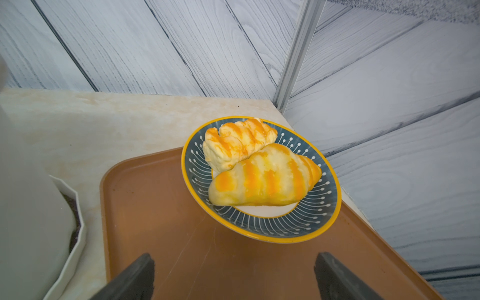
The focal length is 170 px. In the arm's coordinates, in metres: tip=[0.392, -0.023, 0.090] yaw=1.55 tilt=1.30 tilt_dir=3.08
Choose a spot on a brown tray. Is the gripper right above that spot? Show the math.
Brown tray: pixel (210, 264)
Where the gripper would land: (223, 291)
Error right in the picture: about -0.012 m
Error up in the picture: about 0.019 m
Picture right, in the arm's axes = (cos(yaw), sin(yaw)) = (cos(1.55), sin(1.55)) = (0.021, 1.000)
Picture up, in the arm's axes = (-sin(yaw), cos(yaw)) = (-1.000, 0.021)
Move = error right * picture right + error up * picture up = -0.012 * (0.021, 1.000) + 0.019 * (-1.000, 0.021) = (-0.019, -0.012) m
Target = tip + move = (0.392, -0.023) + (-0.019, -0.012) = (0.373, -0.035) m
Distance to move = sqrt((-0.019)^2 + (-0.012)^2) = 0.022 m
Lined up (within 0.02 m)? 0.022 >= 0.02, so no
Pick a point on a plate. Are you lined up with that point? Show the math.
Plate: pixel (292, 223)
Where the gripper would land: (223, 291)
Error right in the picture: about 0.071 m
Error up in the picture: about 0.057 m
Picture right, in the arm's axes = (cos(yaw), sin(yaw)) = (cos(1.55), sin(1.55)) = (0.021, 1.000)
Picture up, in the arm's axes = (-sin(yaw), cos(yaw)) = (-1.000, 0.021)
Move = error right * picture right + error up * picture up = 0.071 * (0.021, 1.000) + 0.057 * (-1.000, 0.021) = (-0.056, 0.072) m
Target = tip + move = (0.392, -0.023) + (-0.056, 0.072) = (0.336, 0.049) m
Distance to move = sqrt((-0.056)^2 + 0.072^2) = 0.091 m
Lined up (within 0.02 m)? 0.091 >= 0.02, so no
